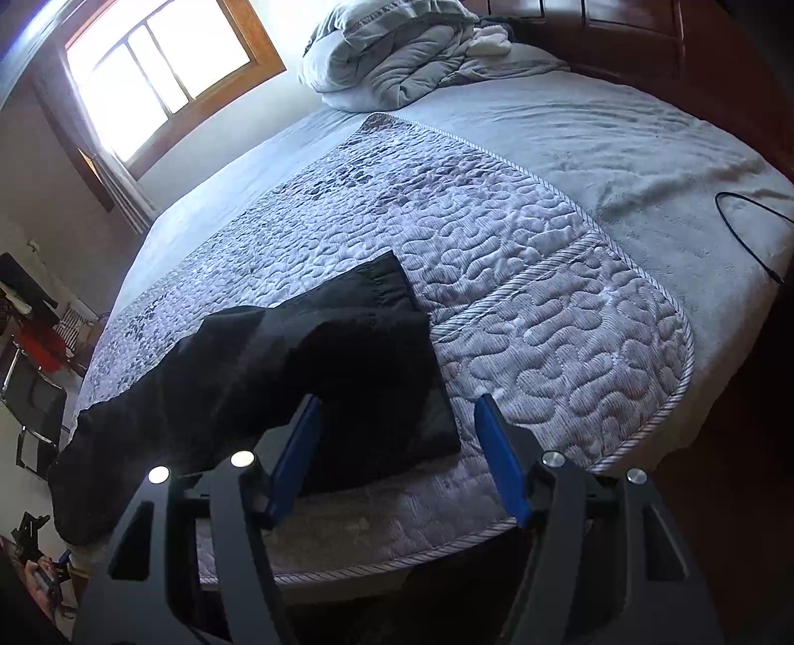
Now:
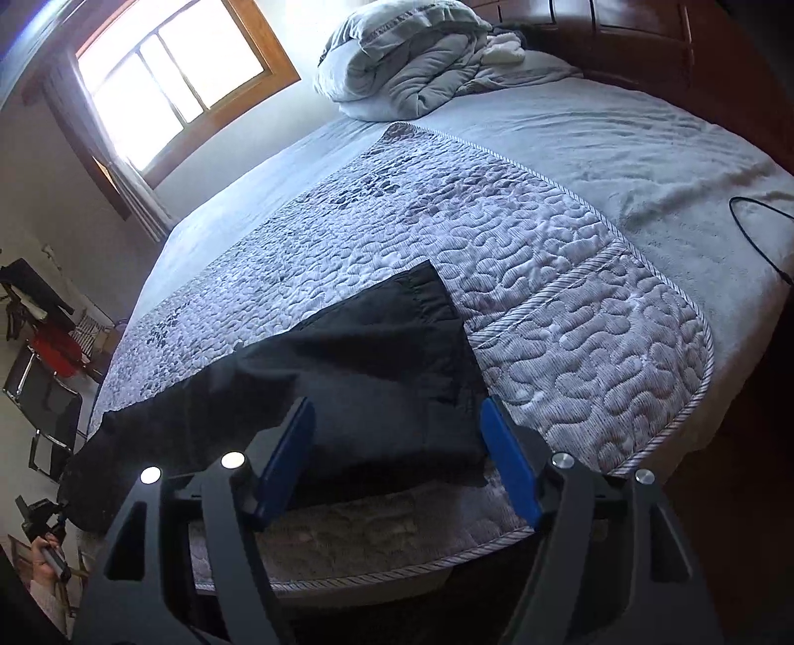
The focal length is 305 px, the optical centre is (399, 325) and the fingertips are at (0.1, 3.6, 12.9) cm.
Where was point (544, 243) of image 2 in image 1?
[513, 233]
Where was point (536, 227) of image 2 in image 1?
[505, 217]
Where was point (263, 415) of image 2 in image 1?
[235, 408]
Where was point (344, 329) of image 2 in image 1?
[304, 321]
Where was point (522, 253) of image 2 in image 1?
[489, 243]
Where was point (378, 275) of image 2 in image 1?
[342, 266]
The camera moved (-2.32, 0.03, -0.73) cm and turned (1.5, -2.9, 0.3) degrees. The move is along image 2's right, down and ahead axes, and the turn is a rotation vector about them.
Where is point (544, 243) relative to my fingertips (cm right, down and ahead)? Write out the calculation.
In image 1: (513, 233)
Lens distortion: too large to triangulate
Estimated depth ≈ 27.7 cm
Right of the camera ≈ 14.8 cm
Down from the camera ≈ -8.4 cm
From the fingertips = (right, down, depth) - fingertips = (14.8, -8.4, 27.7) - (0.1, 3.6, 12.9) = (14.7, -12.0, 14.8) cm
Would the fingertips close on that exact spot? no
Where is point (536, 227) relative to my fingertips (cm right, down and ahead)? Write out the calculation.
In image 1: (505, 217)
Lens distortion: too large to triangulate
Estimated depth ≈ 29.2 cm
Right of the camera ≈ 14.7 cm
Down from the camera ≈ -10.5 cm
From the fingertips = (right, down, depth) - fingertips = (14.7, -10.5, 29.2) - (0.1, 3.6, 12.9) = (14.6, -14.1, 16.3) cm
Would the fingertips close on that exact spot? no
